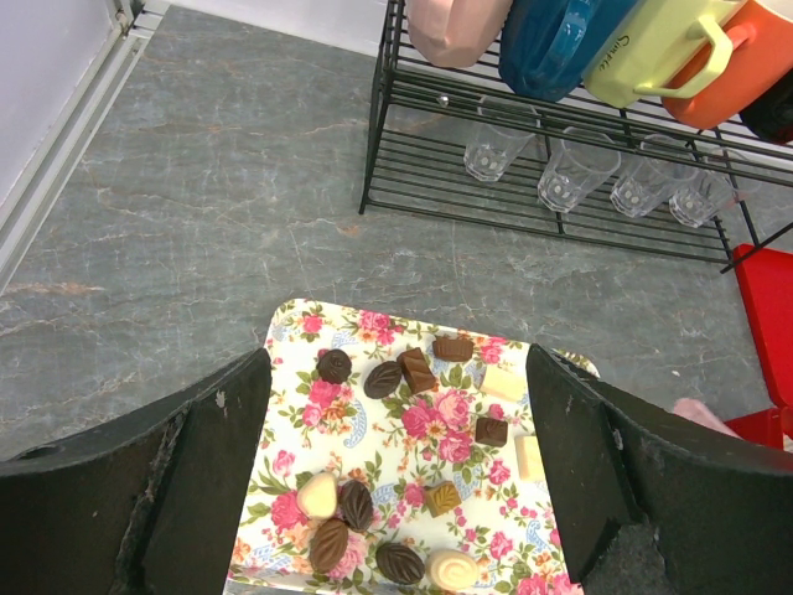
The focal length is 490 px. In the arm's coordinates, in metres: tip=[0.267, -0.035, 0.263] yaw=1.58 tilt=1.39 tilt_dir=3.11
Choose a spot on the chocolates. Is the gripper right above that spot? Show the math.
Chocolates: at (382, 378)
Going straight down, the gripper lands at: (334, 479)
Offset right in the picture ≈ 0.034 m
Offset up in the picture ≈ 0.080 m
Picture right, in the arm's axes = (cos(yaw), sin(yaw)) = (cos(1.58), sin(1.58)) = (-0.009, 1.000)
Picture up, in the arm's axes = (-sin(yaw), cos(yaw)) = (-1.000, -0.009)
Move = offset right × picture right + offset up × picture up = 0.034 × (-0.009, 1.000) + 0.080 × (-1.000, -0.009) = (-0.080, 0.033) m
Goal = tip + move = (0.267, -0.035) + (-0.080, 0.033) = (0.187, -0.002) m
Distance to move = √((-0.080)² + 0.033²) = 0.087 m
Lined up (within 0.02 m)? 0.087 ≥ 0.02, so no
